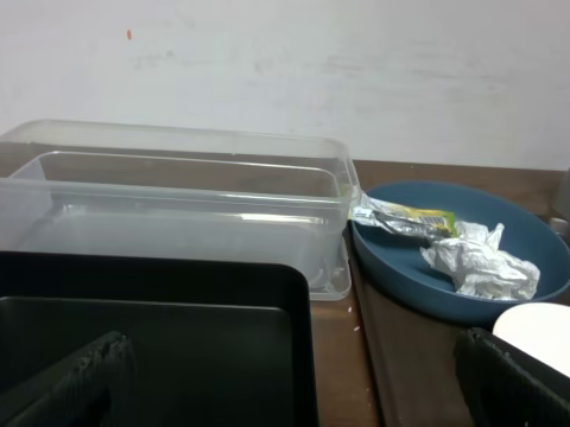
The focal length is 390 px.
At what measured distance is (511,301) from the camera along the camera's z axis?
0.935 feet

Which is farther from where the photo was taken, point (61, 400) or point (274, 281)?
point (274, 281)

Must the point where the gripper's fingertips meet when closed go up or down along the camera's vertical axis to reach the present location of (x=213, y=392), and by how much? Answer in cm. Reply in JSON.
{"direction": "down", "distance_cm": 8.6}

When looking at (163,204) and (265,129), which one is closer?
(163,204)

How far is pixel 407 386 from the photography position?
271mm

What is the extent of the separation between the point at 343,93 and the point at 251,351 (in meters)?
0.414

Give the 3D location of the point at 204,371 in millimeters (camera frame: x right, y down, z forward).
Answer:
(-56, 112, 272)

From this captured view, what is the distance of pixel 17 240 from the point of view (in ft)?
1.042

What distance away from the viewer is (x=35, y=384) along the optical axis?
67mm

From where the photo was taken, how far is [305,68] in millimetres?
551

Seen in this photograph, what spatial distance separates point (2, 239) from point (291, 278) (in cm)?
23.9

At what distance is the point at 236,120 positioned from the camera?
58.9cm

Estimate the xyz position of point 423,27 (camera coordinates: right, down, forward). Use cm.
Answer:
(19.1, -25.7, 52.6)

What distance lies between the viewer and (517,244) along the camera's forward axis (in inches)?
15.59

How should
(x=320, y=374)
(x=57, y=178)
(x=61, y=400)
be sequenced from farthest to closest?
1. (x=57, y=178)
2. (x=320, y=374)
3. (x=61, y=400)

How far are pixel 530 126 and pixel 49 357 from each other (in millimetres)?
687

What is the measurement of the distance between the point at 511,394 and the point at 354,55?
540mm

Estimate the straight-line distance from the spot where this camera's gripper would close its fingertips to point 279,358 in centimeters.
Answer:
20.6

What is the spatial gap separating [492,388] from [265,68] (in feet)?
1.754

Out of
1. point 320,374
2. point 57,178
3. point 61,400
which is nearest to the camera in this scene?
point 61,400

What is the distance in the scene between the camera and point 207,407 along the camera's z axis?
250 millimetres

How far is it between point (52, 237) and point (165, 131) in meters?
0.153

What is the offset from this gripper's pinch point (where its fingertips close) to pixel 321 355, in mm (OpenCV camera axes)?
(27, 74, 197)

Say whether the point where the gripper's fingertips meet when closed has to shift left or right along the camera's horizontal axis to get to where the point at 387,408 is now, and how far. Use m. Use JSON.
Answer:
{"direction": "right", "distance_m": 0.068}

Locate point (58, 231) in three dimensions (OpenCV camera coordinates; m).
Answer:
(-0.177, 0.014, 0.304)

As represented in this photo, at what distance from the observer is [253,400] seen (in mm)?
256

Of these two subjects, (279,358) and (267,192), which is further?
(267,192)
